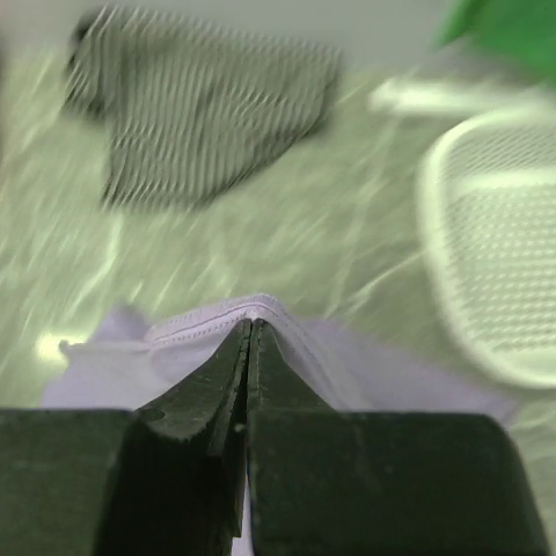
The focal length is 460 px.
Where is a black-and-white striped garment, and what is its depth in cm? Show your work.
Pixel: (204, 103)
Edge pixels: (67, 94), (297, 140)
Apparent span = sqrt((297 - 67)**2 + (140 - 94)**2) = 235 px
Physical span ~ 27.0 cm
Depth = focal length * physical span / apparent span = 460 * 27.0 / 235 = 52.9 cm
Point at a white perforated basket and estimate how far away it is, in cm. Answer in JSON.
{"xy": [526, 190], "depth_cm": 47.1}
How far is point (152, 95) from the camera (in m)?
0.497
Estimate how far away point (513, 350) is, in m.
0.429
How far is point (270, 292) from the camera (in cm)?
45.7
